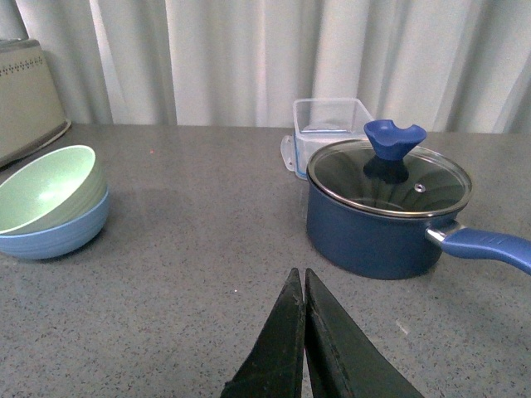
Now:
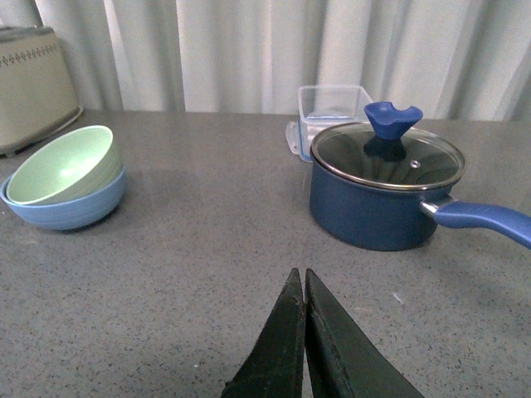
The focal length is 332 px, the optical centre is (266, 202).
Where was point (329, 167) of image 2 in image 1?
[327, 191]
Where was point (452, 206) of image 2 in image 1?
[460, 235]
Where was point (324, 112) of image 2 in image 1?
[321, 125]
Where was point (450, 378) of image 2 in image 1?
out of view
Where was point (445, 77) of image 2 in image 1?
[444, 88]
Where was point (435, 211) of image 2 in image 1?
[442, 239]
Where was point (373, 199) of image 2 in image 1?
[375, 226]
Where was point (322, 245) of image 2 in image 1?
[320, 273]
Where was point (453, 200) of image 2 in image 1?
[460, 226]
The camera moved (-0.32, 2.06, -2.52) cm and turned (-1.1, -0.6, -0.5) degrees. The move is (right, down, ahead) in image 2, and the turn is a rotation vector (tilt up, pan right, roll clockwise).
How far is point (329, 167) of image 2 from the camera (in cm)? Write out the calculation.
In image 1: (327, 191)
Lens distortion: small
Corrected for the turn = (327, 191) rotated by (1.1, 0.6, 0.5) degrees = (331, 185)
Parallax in y = 185 - 167 = 18 px
Pixels from centre = 185 - 202 = -17 px
Depth = (focal length × move down - pixels from centre × move ahead) / parallax = (332 × 2.06 - (-17) × (-2.52)) / 18 = (683.92 - 42.84) / 18 = 641.08 / 18 = 35.6 cm
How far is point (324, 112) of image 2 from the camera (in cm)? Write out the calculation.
In image 1: (321, 125)
Lens distortion: small
Corrected for the turn = (321, 125) rotated by (1.1, 0.6, 0.5) degrees = (326, 119)
Parallax in y = 119 - 112 = 7 px, too small to triangulate
Depth by eye ≈ 71.9 cm
